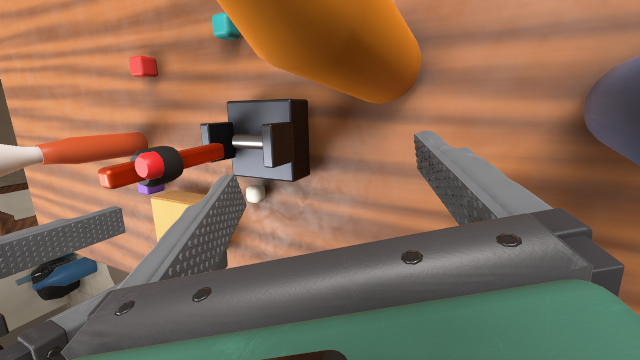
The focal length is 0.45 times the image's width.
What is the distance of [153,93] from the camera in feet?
1.84

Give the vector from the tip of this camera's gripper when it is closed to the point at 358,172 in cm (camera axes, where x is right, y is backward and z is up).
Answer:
(4.9, -22.3, 0.5)

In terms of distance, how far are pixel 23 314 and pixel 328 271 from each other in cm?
426.7

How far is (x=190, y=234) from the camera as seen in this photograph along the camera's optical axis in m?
0.13

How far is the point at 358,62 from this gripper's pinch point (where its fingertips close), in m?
0.09

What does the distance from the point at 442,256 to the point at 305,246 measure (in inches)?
16.75

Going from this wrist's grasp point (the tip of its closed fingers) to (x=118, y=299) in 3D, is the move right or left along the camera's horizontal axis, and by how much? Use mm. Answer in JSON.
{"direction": "left", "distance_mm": 56}

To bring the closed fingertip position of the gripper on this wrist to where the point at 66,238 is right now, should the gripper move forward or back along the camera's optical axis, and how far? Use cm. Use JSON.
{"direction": "forward", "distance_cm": 4.2}

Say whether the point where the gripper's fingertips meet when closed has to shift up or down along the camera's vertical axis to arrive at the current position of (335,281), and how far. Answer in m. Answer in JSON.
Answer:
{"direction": "down", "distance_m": 0.028}

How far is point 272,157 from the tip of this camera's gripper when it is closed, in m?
0.18

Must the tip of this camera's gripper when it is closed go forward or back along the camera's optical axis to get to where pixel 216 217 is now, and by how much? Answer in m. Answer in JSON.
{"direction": "back", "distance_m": 0.034}

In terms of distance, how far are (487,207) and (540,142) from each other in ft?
0.92

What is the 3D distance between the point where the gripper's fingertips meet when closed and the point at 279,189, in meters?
0.30

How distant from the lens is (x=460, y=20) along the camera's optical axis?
31.7cm

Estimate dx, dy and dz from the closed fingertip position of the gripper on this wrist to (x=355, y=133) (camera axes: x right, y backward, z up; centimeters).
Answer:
(4.4, -21.2, 5.7)

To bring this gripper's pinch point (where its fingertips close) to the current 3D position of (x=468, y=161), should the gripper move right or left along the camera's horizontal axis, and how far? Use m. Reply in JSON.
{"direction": "right", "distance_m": 0.058}

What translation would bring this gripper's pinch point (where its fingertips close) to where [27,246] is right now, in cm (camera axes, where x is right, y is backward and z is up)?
(-20.7, -2.2, -5.2)

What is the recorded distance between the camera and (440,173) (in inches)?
5.44

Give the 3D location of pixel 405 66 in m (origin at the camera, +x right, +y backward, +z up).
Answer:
(0.083, -0.291, 0.111)

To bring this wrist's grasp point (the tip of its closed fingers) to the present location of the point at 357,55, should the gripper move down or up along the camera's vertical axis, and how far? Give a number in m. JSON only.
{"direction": "up", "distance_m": 0.081}
